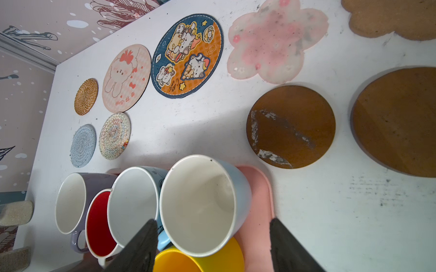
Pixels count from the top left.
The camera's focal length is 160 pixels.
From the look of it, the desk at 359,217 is 18.7cm from the camera.
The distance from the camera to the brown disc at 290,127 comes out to 22.4cm.
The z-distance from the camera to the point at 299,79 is 24.2cm.
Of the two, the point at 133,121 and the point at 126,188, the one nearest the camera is the point at 126,188.
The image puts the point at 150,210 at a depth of 23.0cm.
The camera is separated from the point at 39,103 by 60.7cm.
